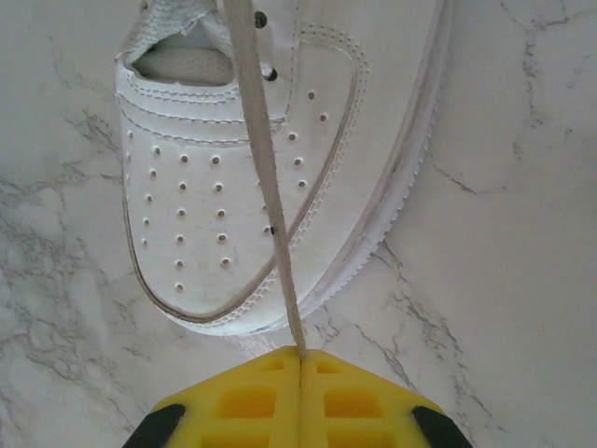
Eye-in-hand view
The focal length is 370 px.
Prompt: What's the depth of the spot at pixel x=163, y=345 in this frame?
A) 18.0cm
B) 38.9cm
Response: A

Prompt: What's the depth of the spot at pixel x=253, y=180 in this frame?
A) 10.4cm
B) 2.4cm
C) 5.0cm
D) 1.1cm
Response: A

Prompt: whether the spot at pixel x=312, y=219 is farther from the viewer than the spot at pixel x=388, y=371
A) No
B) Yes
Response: A

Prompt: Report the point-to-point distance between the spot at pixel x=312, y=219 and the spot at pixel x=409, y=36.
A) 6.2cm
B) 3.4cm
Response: A

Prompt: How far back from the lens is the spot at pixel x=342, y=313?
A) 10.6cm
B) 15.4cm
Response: B

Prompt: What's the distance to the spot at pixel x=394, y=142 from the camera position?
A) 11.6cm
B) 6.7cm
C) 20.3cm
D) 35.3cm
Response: A

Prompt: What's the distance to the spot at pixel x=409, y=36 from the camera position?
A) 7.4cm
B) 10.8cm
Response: B

